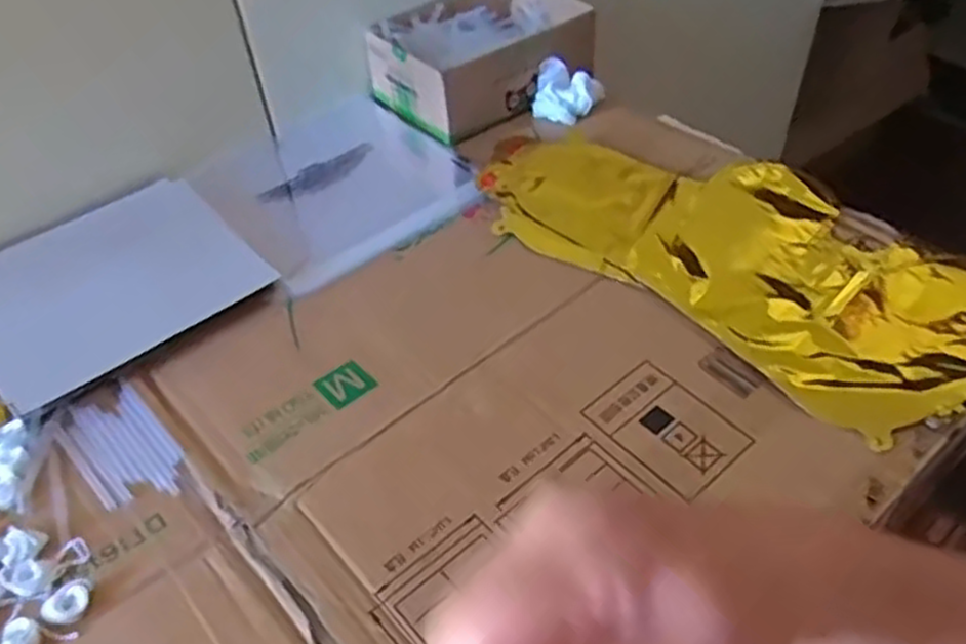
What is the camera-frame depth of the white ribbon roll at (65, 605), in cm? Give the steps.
Edges: (42, 620), (90, 584)
Physical size across the line of sight: about 3.2 cm
Apparent size = sqrt((90 - 42)^2 + (620 - 584)^2) = 60 px
Focal length: about 790 px
Depth = focal length * physical size / apparent size = 790 * 3.2 / 60 = 42.1 cm
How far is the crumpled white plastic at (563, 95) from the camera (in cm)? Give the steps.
Edges: (535, 93), (604, 93)
Physical size across the line of sight: about 6.4 cm
Apparent size = 604 - 535 = 69 px
Depth = focal length * physical size / apparent size = 790 * 6.4 / 69 = 73.3 cm
